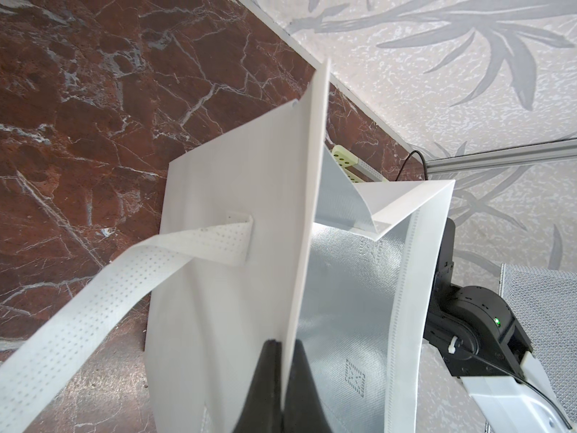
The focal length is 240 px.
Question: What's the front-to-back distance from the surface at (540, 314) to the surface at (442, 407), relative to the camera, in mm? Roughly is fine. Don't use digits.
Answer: One hundred fifteen millimetres.

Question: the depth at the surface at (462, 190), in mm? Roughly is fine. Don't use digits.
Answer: Seven hundred thirty-eight millimetres.

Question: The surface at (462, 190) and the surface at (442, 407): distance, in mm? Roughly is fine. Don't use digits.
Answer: Five hundred sixty-four millimetres.

